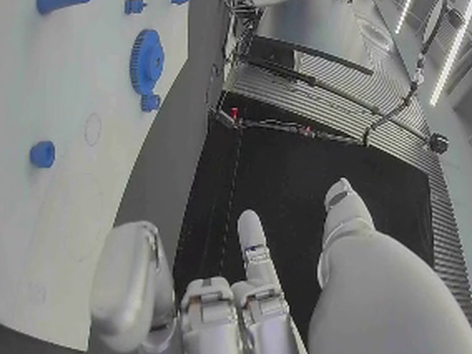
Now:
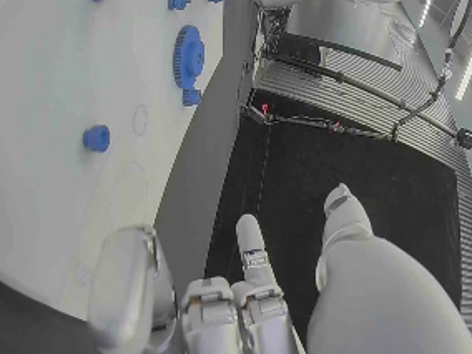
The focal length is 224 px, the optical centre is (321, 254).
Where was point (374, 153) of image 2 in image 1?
[347, 158]
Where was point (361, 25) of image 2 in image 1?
[335, 30]
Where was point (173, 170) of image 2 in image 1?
[132, 179]
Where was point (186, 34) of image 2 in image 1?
[145, 38]
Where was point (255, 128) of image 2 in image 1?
[224, 132]
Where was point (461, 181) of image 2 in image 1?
[434, 185]
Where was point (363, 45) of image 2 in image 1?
[336, 50]
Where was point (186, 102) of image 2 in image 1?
[145, 108]
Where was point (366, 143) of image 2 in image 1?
[338, 148]
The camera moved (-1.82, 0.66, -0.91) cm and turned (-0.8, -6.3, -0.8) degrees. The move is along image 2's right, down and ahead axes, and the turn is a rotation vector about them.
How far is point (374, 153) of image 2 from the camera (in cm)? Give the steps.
Same point in image 1: (347, 158)
Lens distortion: too large to triangulate
Estimated depth ≈ 117.2 cm
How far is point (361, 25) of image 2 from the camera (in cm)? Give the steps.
Same point in image 1: (335, 30)
Lens distortion: too large to triangulate
Estimated depth ≈ 63.9 cm
